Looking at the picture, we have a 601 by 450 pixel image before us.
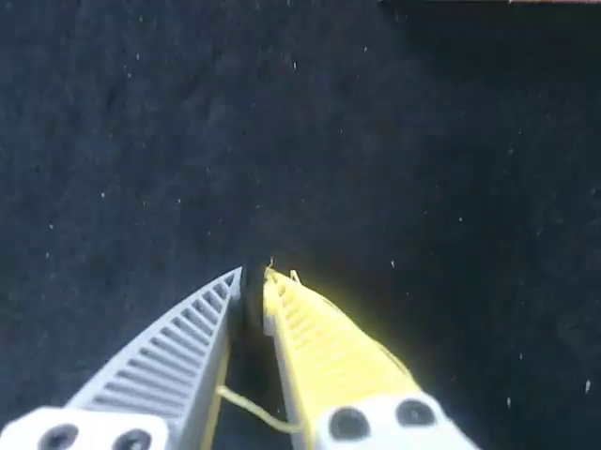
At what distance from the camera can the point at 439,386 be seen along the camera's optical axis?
0.13m

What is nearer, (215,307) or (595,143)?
(215,307)

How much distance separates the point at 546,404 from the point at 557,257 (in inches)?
1.88

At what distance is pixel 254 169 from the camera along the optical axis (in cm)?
13.9

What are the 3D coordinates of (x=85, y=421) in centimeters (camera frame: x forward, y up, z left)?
(6.9, -3.3, 3.3)

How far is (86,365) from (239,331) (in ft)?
0.15

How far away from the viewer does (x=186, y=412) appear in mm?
78

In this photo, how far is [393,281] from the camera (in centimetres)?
13.7

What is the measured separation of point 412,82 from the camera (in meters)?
0.15

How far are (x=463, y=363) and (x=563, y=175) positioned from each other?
0.07m

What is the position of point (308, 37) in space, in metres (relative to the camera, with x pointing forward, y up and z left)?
(0.149, 0.064, -0.006)

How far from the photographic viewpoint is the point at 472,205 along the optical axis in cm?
14.4

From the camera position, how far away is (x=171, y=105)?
0.458 ft

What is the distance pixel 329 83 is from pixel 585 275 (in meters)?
0.11

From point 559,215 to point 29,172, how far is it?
17.3cm

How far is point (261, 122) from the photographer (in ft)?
0.47

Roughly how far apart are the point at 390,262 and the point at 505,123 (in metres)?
0.07

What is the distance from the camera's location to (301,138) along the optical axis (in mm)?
142

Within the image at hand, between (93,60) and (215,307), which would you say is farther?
(93,60)

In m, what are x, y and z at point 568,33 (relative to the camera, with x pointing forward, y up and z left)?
(0.158, 0.070, -0.104)

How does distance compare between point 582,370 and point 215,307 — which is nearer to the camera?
point 215,307
